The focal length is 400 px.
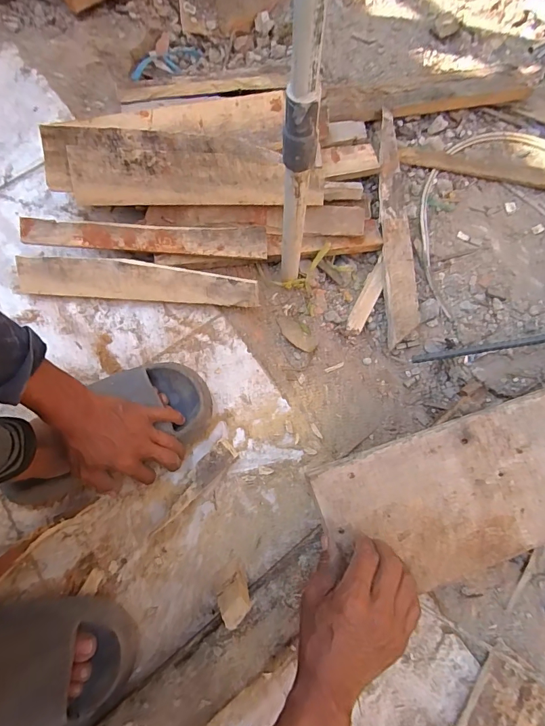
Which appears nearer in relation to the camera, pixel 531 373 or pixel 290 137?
pixel 290 137

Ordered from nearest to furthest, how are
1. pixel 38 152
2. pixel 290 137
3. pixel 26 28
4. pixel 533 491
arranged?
pixel 290 137, pixel 533 491, pixel 38 152, pixel 26 28

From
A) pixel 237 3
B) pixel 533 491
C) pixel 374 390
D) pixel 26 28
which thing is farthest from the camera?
pixel 237 3

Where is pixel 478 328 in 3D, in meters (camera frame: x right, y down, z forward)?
(0.328, -0.054, 0.656)

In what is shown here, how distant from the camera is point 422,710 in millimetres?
443

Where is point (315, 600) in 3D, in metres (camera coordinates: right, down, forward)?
(0.038, 0.213, 0.348)

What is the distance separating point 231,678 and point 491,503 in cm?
34.0

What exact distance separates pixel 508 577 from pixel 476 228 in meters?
0.55

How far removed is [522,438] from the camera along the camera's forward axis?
1.545 ft

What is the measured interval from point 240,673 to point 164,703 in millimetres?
85

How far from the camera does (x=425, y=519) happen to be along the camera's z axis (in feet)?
1.41

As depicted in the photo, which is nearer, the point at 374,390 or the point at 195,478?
the point at 195,478

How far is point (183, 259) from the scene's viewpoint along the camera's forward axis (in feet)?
1.93

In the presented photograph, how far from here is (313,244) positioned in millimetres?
649

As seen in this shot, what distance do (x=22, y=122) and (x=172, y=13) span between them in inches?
15.66

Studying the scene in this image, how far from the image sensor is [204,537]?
0.49 metres

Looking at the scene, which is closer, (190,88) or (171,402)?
(171,402)

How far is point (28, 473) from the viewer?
1.514ft

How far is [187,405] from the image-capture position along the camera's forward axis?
516 mm

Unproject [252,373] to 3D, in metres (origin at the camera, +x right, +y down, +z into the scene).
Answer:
(-0.029, 0.016, 0.561)

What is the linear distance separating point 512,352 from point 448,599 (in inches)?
15.10

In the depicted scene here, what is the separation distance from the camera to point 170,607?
1.541ft

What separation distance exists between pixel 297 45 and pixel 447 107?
2.044ft
